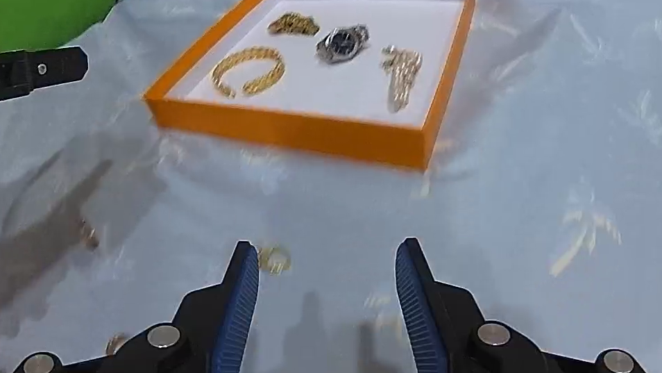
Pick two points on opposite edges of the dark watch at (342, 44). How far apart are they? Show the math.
Physical size ≈ 4.2 cm
Endpoints: (315, 50), (369, 39)
Size in the image = √((369 − 315)² + (50 − 39)²) = 55 px
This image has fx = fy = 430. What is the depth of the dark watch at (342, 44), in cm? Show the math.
Distance = focal length × physical size ÷ size in the image = 430 × 4.2 ÷ 55 = 32.8 cm
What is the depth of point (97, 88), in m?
0.39
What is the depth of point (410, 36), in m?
0.33
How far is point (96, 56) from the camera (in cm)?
43.7
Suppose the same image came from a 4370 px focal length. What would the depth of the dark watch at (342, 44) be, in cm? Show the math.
Distance = focal length × physical size ÷ size in the image = 4370 × 4.2 ÷ 55 = 333.7 cm
